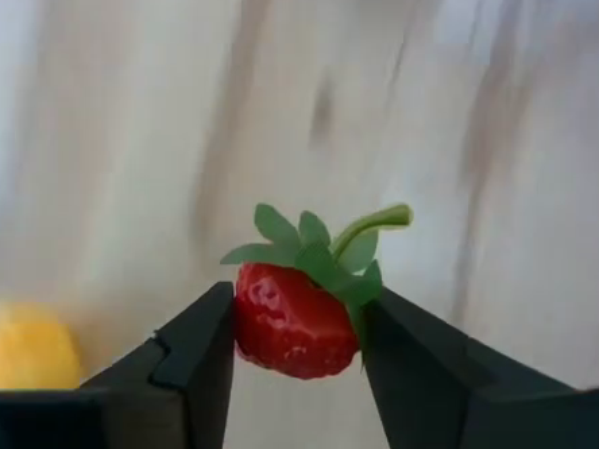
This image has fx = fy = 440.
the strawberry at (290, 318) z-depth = 0.094 metres
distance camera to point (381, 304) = 0.094 metres
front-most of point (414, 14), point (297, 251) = point (297, 251)
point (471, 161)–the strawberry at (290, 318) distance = 0.133 metres
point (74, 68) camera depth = 0.203 metres
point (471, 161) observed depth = 0.194 metres
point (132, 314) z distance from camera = 0.192 metres
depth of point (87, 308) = 0.192 metres
